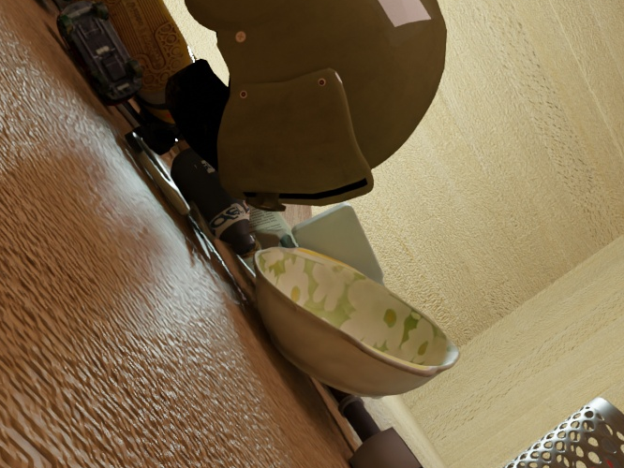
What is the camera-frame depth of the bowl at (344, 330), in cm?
72.0
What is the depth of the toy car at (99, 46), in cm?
71.5
